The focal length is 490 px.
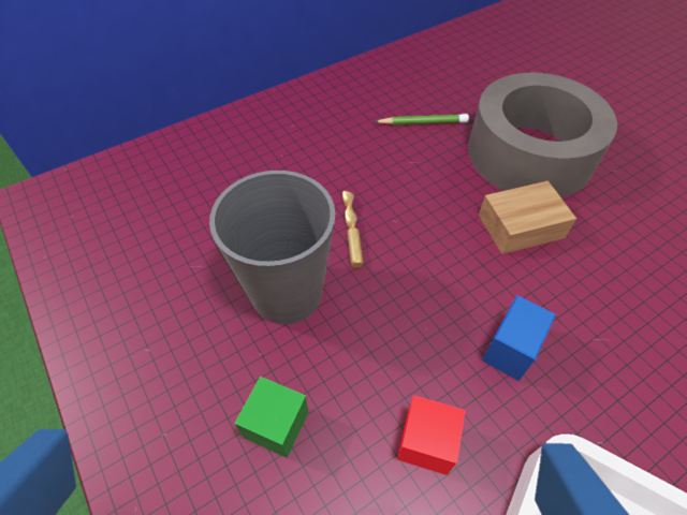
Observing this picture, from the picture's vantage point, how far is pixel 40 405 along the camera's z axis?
1.174 metres

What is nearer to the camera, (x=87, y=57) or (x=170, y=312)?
(x=170, y=312)

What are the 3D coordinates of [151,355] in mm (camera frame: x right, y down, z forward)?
(-134, 69, 341)

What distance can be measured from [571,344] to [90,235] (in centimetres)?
38.4

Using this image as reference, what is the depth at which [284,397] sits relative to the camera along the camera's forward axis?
0.292 m

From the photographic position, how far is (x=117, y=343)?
34.7cm

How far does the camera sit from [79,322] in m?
0.357

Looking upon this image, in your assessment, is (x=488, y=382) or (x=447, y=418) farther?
(x=488, y=382)

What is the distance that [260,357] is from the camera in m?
0.340

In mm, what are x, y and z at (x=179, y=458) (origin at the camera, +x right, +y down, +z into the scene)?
(-101, 124, 301)

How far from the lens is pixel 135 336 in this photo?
35.0cm

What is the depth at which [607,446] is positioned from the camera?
1.001 feet

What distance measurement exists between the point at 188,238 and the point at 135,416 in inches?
5.77

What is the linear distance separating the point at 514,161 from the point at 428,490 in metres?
0.264

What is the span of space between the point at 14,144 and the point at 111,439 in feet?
1.937

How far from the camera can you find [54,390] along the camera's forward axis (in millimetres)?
327

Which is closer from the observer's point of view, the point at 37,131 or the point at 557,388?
the point at 557,388

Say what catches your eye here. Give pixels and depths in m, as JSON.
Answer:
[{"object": "cube", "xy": [273, 416], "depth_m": 0.285}, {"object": "block", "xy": [519, 338], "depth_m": 0.308}, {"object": "cup", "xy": [276, 232], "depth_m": 0.355}, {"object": "pen", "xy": [425, 119], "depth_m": 0.480}]
